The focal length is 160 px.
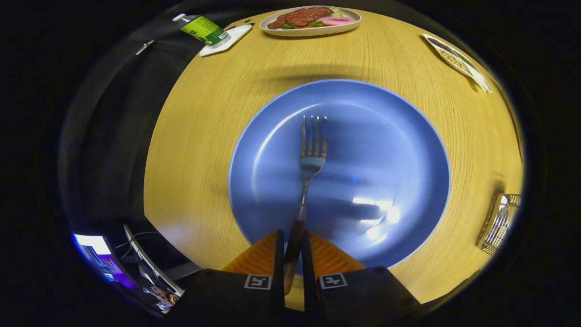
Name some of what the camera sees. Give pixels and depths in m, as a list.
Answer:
- silver metal fork (311, 158): 0.146 m
- round blue plate (401, 136): 0.122 m
- round wooden tabletop (196, 136): 0.217 m

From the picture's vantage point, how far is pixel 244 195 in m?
0.148

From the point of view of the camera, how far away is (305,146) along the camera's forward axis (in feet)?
0.490

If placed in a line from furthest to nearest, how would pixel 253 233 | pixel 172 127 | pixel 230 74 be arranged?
1. pixel 172 127
2. pixel 230 74
3. pixel 253 233

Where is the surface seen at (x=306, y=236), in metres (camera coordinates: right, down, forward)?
(0.013, 0.069, 0.120)

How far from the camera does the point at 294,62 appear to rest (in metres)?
0.181

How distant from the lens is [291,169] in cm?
15.2

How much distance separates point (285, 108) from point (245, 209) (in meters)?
0.119

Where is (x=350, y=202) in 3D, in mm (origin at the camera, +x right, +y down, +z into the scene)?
(54, 39, 132)

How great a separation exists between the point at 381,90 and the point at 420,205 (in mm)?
126

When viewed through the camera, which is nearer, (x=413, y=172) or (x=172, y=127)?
(x=413, y=172)

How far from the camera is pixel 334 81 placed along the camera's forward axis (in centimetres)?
12.6

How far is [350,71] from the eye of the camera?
0.155 meters

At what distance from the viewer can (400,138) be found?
0.403ft

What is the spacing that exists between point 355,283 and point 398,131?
143 millimetres

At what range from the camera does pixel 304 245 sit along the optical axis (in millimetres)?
106

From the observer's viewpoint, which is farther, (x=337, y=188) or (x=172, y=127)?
(x=172, y=127)

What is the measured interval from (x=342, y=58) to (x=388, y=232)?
241mm
